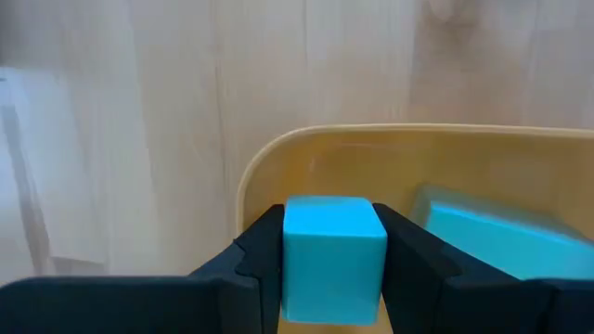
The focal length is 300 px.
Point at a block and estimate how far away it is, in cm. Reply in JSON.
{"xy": [335, 237], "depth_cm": 8.1}
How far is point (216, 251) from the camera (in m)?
0.17
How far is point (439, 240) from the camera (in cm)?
7.6
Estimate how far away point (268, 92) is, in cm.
14.9
